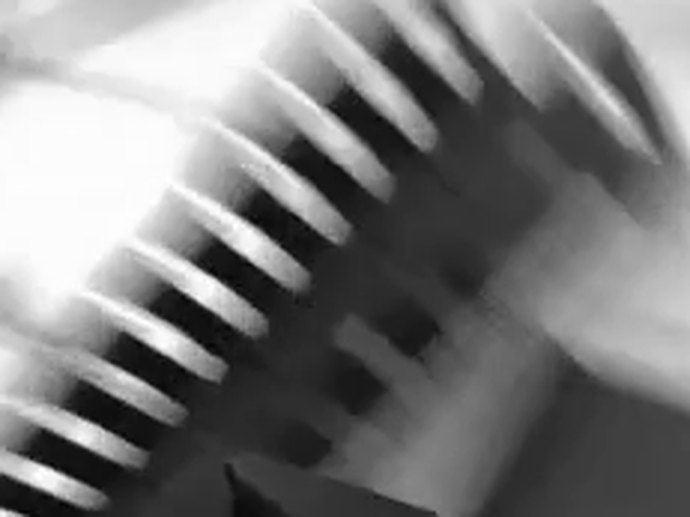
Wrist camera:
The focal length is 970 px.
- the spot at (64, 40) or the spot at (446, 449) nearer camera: The spot at (446, 449)
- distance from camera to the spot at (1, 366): 11.1 inches
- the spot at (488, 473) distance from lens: 7.5 inches
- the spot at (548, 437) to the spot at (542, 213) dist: 1.7 inches
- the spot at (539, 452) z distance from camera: 7.4 inches
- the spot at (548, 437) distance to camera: 7.4 inches
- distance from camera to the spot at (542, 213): 7.7 inches
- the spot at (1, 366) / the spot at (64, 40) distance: 5.3 inches
